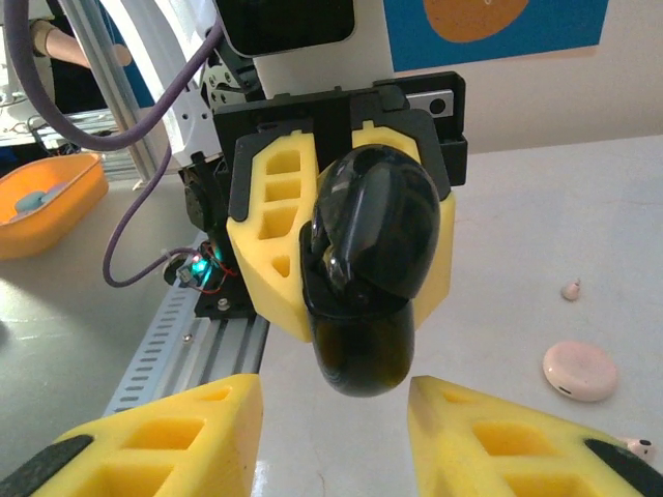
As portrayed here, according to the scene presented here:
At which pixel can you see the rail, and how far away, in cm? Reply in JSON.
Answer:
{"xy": [176, 331], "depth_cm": 42.7}

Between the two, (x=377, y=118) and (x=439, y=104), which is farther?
(x=439, y=104)

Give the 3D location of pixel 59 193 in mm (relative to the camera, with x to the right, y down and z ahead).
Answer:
(-400, -82, 598)

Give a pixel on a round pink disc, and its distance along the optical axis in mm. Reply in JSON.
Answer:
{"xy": [580, 371], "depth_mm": 303}

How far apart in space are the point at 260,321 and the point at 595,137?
66.9 centimetres

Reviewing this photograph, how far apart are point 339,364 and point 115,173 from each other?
2.811 ft

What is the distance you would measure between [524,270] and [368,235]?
407 millimetres

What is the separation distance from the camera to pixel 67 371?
40.4 cm

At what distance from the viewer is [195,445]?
0.202 ft

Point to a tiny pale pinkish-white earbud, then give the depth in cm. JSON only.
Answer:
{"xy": [570, 291], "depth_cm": 38.2}

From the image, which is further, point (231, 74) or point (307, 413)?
point (307, 413)

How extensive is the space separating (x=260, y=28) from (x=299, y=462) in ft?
0.933

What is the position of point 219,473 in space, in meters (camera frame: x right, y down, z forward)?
(-0.017, 0.035, 0.063)

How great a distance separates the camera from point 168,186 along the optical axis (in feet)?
2.375

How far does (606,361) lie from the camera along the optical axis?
307mm

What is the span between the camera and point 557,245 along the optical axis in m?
0.452

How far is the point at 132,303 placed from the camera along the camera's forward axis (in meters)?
0.477

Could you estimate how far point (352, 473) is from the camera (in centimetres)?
28.6

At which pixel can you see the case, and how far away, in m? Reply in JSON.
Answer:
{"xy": [373, 269], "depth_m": 0.073}

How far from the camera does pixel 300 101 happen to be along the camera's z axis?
5.71 inches

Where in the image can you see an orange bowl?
(41, 202)

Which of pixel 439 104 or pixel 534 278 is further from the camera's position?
pixel 534 278
